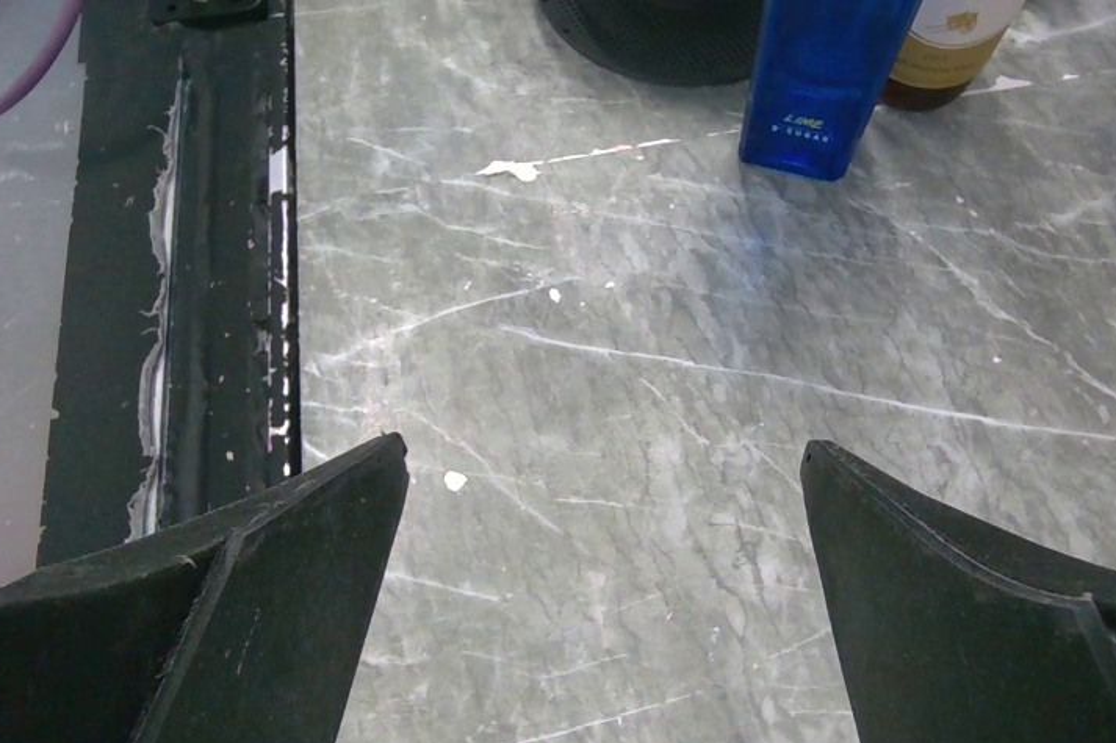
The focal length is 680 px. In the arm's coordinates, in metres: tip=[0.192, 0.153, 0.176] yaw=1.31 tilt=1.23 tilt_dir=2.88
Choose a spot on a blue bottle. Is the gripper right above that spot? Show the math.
Blue bottle: at (831, 39)
Spot straight below the gripper: (619, 547)
Offset right in the image ≈ 0.094 m
Offset up in the image ≈ 0.206 m
Image right, in the arm's axes = (cos(yaw), sin(yaw)) = (cos(1.31), sin(1.31)) = (0.258, 0.966)
Image up, in the arm's axes = (-sin(yaw), cos(yaw)) = (-0.966, 0.258)
Move = offset right × image right + offset up × image up = 0.094 × (0.258, 0.966) + 0.206 × (-0.966, 0.258) = (-0.175, 0.144) m
New position = tip + move = (0.192, 0.153) + (-0.175, 0.144) = (0.017, 0.297) m
Length of the move = √((-0.175)² + 0.144²) = 0.227 m
Lined up (within 0.02 m)? 0.227 ≥ 0.02, so no
